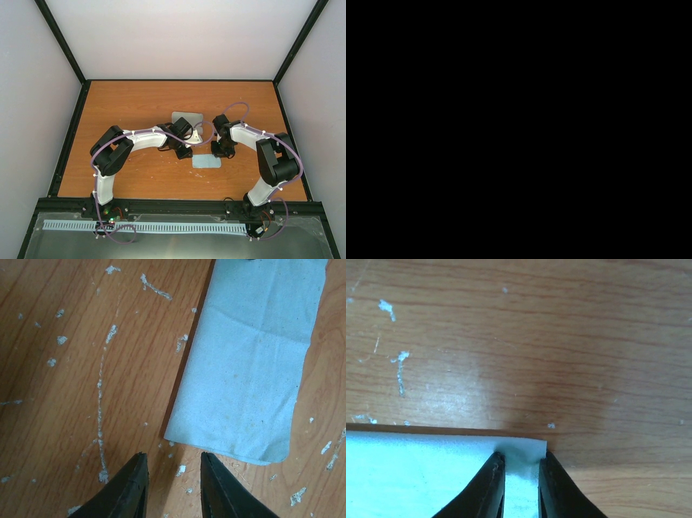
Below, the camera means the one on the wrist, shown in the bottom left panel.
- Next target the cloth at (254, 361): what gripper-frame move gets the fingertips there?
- 0.046 m right, 0.035 m up and 0.045 m forward
